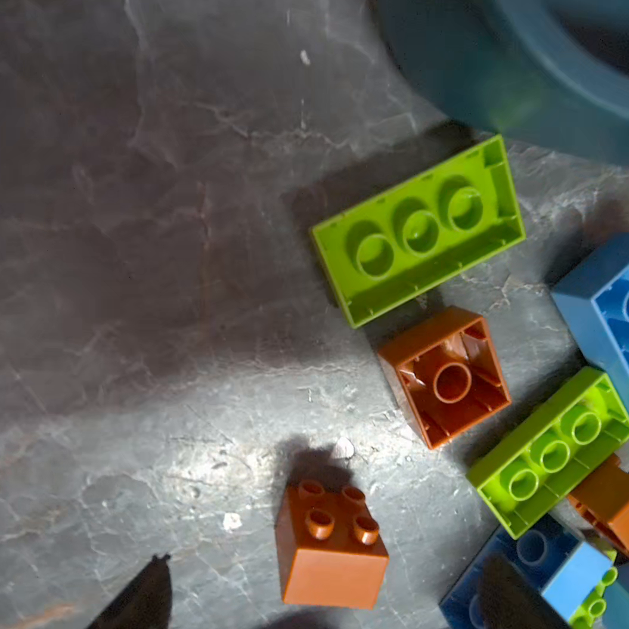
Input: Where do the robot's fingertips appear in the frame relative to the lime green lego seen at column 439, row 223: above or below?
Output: In the frame, the robot's fingertips are below the lime green lego seen at column 439, row 223.
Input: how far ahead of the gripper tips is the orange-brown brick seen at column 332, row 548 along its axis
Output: Along where the gripper points, the separation between its tips and the orange-brown brick seen at column 332, row 548 is 2.6 cm.
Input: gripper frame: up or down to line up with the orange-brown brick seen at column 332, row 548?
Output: In the gripper frame, the vertical direction toward the orange-brown brick seen at column 332, row 548 is down.
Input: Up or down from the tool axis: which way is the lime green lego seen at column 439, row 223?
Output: In the gripper's own frame, pointing straight at the lime green lego seen at column 439, row 223 requires the gripper to move up.
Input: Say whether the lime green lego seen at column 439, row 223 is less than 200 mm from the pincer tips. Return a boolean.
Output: True
